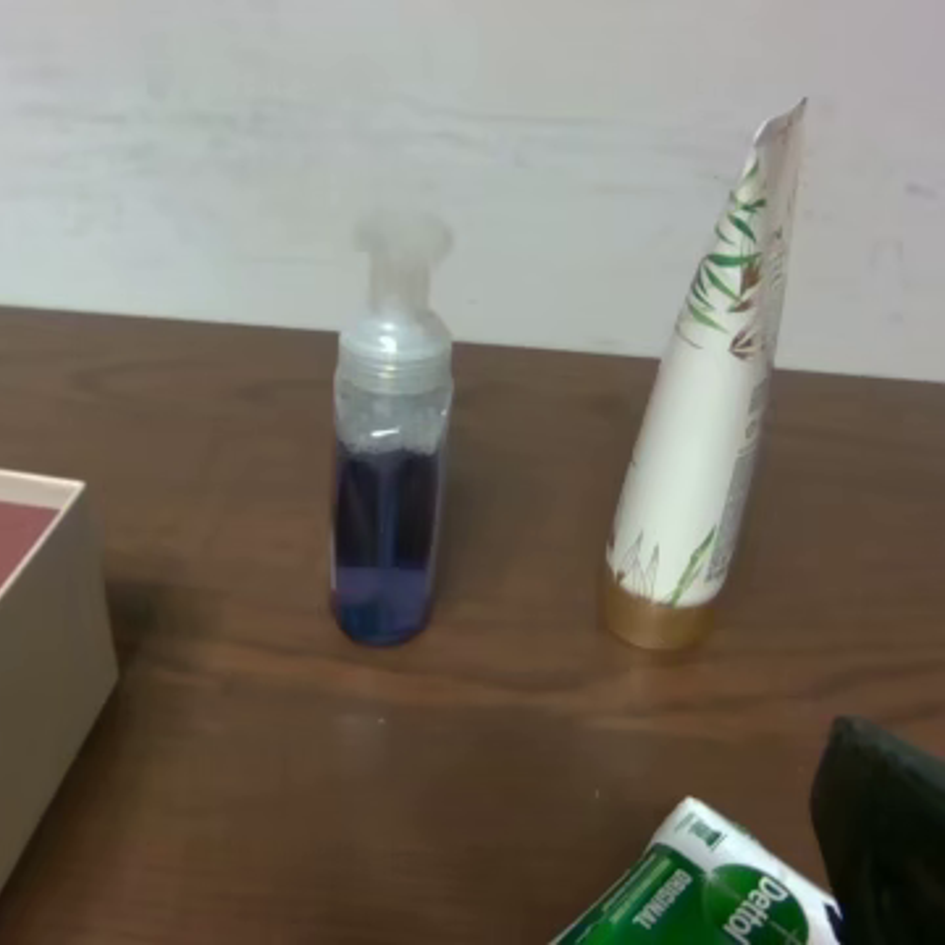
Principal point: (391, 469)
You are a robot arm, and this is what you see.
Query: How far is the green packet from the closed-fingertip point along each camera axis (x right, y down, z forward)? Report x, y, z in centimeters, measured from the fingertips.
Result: (8.7, 8.2, 13.9)
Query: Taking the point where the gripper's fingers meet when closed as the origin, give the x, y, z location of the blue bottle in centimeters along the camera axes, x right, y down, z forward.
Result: (0.2, -7.9, 20.6)
